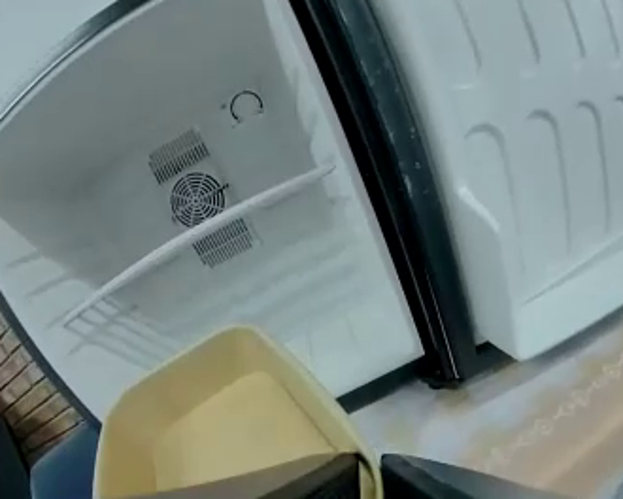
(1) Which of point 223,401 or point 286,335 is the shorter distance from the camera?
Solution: Point 223,401
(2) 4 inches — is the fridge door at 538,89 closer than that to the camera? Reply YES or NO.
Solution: NO
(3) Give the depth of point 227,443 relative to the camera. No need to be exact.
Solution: ~6 inches
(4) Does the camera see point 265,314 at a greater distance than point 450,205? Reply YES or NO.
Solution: YES
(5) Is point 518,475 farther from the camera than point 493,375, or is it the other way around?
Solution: Point 493,375
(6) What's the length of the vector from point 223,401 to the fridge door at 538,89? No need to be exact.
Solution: ~14 inches
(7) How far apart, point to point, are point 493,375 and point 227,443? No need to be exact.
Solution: ~11 inches
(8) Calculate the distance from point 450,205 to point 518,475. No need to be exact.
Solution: ~9 inches
